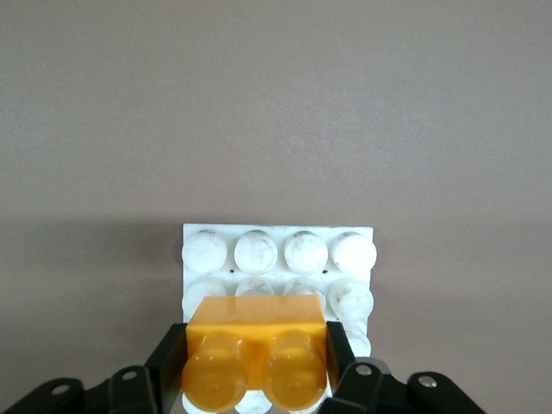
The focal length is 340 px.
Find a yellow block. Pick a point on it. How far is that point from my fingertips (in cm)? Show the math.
Where the fingertips would meet: at (257, 337), depth ~ 16.4 cm
Yellow block: at (250, 342), depth ~ 14.2 cm
Ahead = object depth - fingertip depth = 14.2 - 16.4 = -2.2 cm
Right of the fingertips ~ -0.2 cm
Down from the fingertips ~ -0.6 cm
Straight-line distance = sqrt(ahead**2 + right**2 + down**2) = sqrt((-2.2)**2 + (-0.2)**2 + (-0.6)**2) = 2.3 cm
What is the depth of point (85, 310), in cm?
22.1
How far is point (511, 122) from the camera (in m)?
0.234
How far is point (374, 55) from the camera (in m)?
0.223
